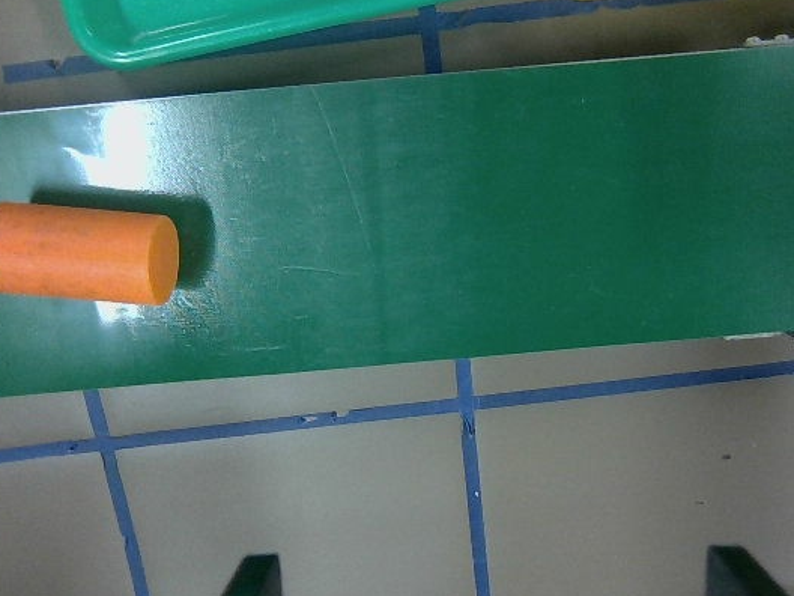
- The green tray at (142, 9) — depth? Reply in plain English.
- Its depth is about 39.6 cm.
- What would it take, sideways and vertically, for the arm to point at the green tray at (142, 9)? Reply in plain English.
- 18.0 cm to the left and 20.3 cm up, roughly.
